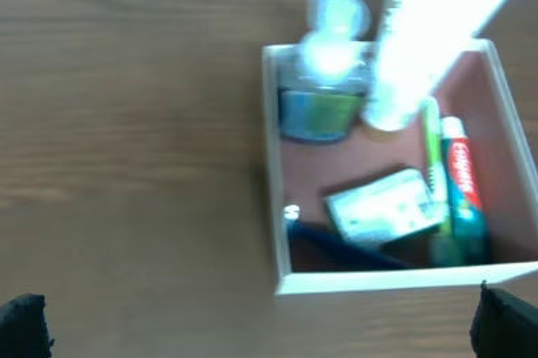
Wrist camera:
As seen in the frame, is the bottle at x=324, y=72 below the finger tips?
No

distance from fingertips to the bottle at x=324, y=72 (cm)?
Around 25.9 cm

